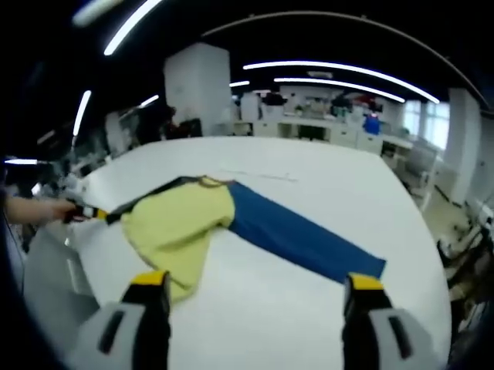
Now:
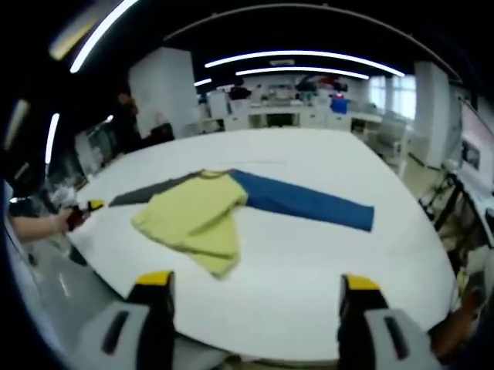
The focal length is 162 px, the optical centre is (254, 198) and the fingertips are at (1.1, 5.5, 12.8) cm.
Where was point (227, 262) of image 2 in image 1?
[183, 292]
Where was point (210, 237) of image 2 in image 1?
[177, 258]
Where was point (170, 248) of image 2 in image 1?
[140, 257]
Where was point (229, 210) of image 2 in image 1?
[208, 230]
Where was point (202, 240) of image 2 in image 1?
[169, 259]
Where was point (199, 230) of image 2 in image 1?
[170, 246]
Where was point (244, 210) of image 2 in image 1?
[224, 235]
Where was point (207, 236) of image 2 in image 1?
[175, 255]
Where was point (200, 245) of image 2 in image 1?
[164, 264]
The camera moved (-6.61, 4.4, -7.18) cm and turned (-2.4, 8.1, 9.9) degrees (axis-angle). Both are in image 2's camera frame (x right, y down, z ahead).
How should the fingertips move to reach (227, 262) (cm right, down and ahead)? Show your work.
Same point in image 1: (183, 292)
Lens distortion: too large to triangulate
Depth ~ 26.3 cm
Right of the camera ~ -4.6 cm
Down from the camera ~ 11.0 cm
From the fingertips = (right, down, depth) - fingertips = (-4.6, 11.0, 26.3) - (1.1, 5.5, 12.8) = (-5.7, 5.5, 13.5) cm
Between the fingers? no
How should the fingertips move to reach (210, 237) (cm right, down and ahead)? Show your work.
Same point in image 1: (177, 258)
Lens distortion: too large to triangulate
Depth ~ 31.0 cm
Right of the camera ~ -8.8 cm
Down from the camera ~ 7.8 cm
From the fingertips = (right, down, depth) - fingertips = (-8.8, 7.8, 31.0) - (1.1, 5.5, 12.8) = (-9.9, 2.3, 18.2) cm
Between the fingers? no
